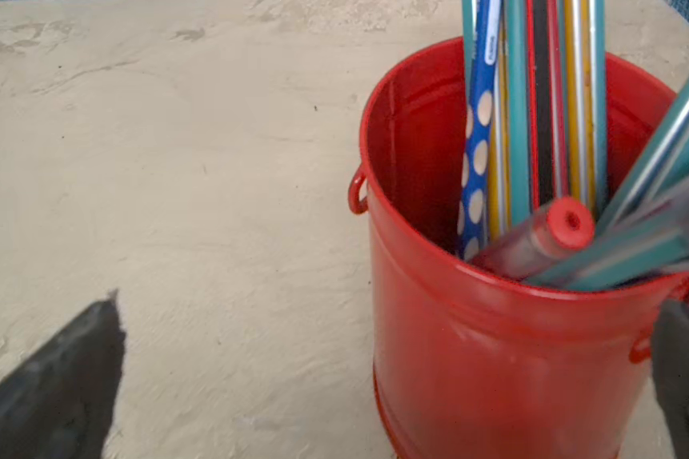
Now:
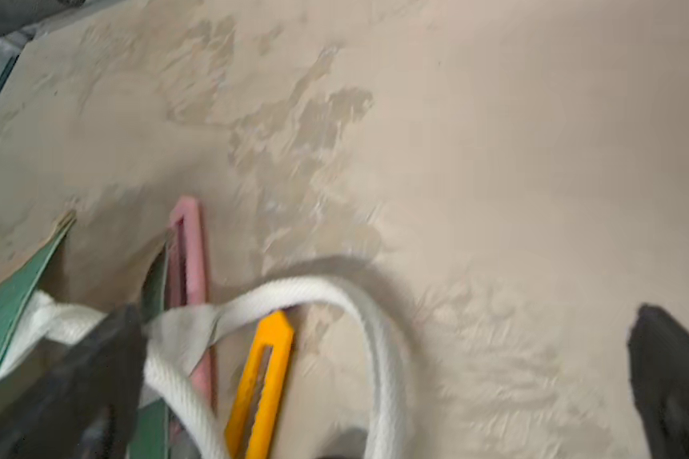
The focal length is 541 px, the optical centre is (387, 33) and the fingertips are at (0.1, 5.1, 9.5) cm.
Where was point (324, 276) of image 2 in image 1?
out of view
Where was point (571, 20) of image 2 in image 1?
[202, 115]
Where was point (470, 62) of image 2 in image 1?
[98, 140]
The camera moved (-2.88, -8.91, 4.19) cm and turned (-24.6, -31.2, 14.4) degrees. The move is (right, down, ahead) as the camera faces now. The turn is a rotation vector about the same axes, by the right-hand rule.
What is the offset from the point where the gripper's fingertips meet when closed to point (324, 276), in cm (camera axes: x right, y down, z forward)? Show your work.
Same point in image 1: out of view, so can't triangulate
Depth by eye ~ 29.4 cm
Right of the camera ~ -3.4 cm
Down from the camera ~ 12.3 cm
From the fingertips = (right, down, depth) - fingertips = (-3.4, 12.3, 29.4) - (0.1, 5.1, 9.5) = (-3.5, 7.2, 19.9) cm
Between the fingers? no
